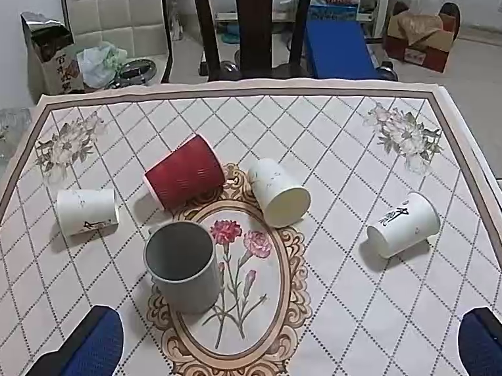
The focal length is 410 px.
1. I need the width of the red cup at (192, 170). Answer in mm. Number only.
73
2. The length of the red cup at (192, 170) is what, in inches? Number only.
4.3
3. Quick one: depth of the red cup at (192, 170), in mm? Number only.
578
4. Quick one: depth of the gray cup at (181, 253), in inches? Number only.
19.1
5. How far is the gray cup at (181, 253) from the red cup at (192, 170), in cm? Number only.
14.1
